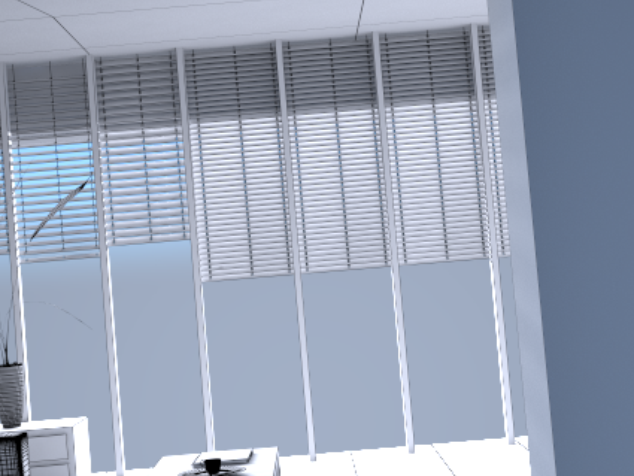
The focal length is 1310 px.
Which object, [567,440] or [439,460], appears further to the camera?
[439,460]

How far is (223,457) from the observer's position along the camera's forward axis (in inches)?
272

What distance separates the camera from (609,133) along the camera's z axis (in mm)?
3317

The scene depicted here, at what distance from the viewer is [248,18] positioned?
28.6 ft

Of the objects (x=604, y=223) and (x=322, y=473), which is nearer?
(x=604, y=223)

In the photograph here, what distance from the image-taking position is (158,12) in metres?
8.27

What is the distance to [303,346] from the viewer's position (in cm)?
947

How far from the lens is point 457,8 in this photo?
29.3 feet

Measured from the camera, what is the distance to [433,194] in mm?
9629

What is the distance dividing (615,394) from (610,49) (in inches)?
34.1

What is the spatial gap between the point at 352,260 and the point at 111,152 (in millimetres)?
1939

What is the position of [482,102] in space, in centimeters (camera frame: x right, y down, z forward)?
(120, -99, 953)

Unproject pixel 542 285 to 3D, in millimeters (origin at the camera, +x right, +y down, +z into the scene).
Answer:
(565, 119, 3304)

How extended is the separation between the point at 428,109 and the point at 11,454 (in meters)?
3.97

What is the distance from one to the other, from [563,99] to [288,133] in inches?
247

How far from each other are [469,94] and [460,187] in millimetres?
686

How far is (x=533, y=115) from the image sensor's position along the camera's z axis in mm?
3316

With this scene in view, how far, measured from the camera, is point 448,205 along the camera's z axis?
963 cm

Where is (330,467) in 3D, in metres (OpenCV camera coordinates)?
(0.09, 1.57, 9.07)

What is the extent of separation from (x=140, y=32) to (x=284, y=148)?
1378mm
